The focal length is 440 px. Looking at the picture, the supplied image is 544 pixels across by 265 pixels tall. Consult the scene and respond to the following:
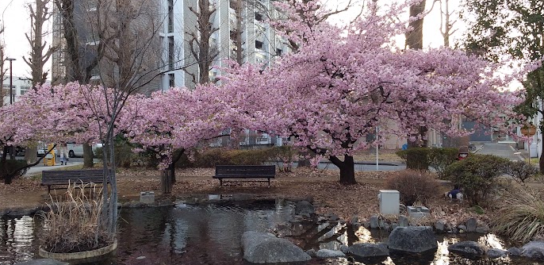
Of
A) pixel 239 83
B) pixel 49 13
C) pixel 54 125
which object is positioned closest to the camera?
pixel 239 83

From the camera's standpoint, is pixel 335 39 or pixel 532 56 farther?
pixel 532 56

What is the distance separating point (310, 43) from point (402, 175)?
3.99 m

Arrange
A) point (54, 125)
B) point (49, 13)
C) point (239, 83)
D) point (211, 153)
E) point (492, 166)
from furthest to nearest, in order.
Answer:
1. point (49, 13)
2. point (211, 153)
3. point (54, 125)
4. point (239, 83)
5. point (492, 166)

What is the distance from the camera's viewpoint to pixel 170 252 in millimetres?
7003

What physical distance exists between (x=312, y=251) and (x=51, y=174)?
9.57 m

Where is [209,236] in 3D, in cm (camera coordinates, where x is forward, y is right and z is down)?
(816, -114, 190)

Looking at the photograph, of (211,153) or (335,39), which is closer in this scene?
(335,39)

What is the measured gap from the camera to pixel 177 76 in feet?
118

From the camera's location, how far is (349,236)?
8.06 meters

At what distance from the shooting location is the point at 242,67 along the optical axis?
39.4ft

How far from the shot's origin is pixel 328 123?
38.3 feet

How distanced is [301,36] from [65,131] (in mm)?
8062

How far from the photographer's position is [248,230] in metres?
8.58

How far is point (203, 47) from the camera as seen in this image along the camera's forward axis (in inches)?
822

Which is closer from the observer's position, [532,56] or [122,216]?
[122,216]

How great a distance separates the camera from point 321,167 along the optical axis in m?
23.5

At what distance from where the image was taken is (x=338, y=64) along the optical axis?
11.4m

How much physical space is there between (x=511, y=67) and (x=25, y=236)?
13019 mm

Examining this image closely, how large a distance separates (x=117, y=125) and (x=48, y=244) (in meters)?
6.61

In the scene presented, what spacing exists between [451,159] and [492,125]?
4.91 meters

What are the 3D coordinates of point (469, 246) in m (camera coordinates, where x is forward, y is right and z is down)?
(6.91, 3.07, 1.77)

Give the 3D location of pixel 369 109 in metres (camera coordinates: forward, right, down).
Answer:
(12.00, 2.65, -0.61)
